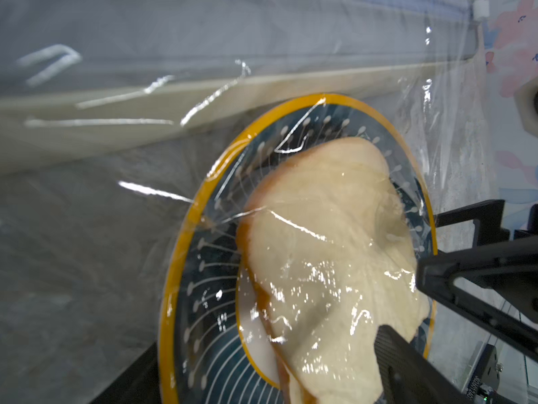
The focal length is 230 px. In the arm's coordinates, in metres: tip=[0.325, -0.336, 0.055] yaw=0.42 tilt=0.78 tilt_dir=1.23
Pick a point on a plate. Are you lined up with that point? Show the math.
Plate: pixel (216, 354)
Spot straight below the gripper: (282, 333)
Gap right in the picture ≈ -0.024 m
Gap up in the picture ≈ -0.006 m
Picture right, in the arm's axes = (cos(yaw), sin(yaw)) = (cos(0.42), sin(0.42)) = (0.913, 0.408)
Picture up, in the arm's axes = (-sin(yaw), cos(yaw)) = (-0.408, 0.913)
Move = gap right × picture right + gap up × picture up = -0.024 × (0.913, 0.408) + (-0.006) × (-0.408, 0.913) = (-0.019, -0.015) m
Goal = tip + move = (0.325, -0.336) + (-0.019, -0.015) = (0.306, -0.351) m
Distance to move = √((-0.019)² + (-0.015)²) = 0.024 m
Lined up (within 0.02 m)? 0.024 ≥ 0.02, so no
